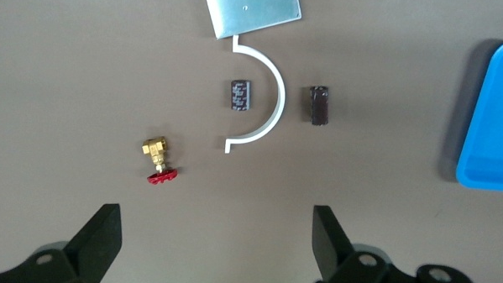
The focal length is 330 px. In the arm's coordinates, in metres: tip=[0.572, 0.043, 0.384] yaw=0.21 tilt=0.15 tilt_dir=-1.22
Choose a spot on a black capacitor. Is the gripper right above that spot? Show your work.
Black capacitor: at (238, 96)
Spot straight below the gripper: (225, 82)
Gap right in the image ≈ 0.021 m
Gap up in the image ≈ -0.017 m
Image right, in the arm's axes = (cos(yaw), sin(yaw)) = (cos(0.21), sin(0.21)) = (0.978, 0.208)
Image up, in the arm's axes = (-sin(yaw), cos(yaw)) = (-0.208, 0.978)
Move = gap right × image right + gap up × image up = 0.021 × (0.978, 0.208) + (-0.017) × (-0.208, 0.978) = (0.024, -0.012) m
New position = tip + move = (0.572, 0.043) + (0.024, -0.012) = (0.596, 0.031) m
Distance to move = √(0.024² + (-0.012)²) = 0.027 m
Lined up (within 0.02 m)? 0.027 ≥ 0.02, so no
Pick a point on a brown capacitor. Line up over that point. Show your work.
Brown capacitor: at (319, 104)
Spot straight below the gripper: (225, 82)
Gap right in the image ≈ 0.151 m
Gap up in the image ≈ -0.034 m
Image right, in the arm's axes = (cos(yaw), sin(yaw)) = (cos(0.21), sin(0.21)) = (0.978, 0.208)
Image up, in the arm's axes = (-sin(yaw), cos(yaw)) = (-0.208, 0.978)
Move = gap right × image right + gap up × image up = 0.151 × (0.978, 0.208) + (-0.034) × (-0.208, 0.978) = (0.155, -0.002) m
New position = tip + move = (0.572, 0.043) + (0.155, -0.002) = (0.727, 0.041) m
Distance to move = √(0.155² + (-0.002)²) = 0.155 m
Lined up before moving (within 0.02 m)? 0.155 ≥ 0.02, so no
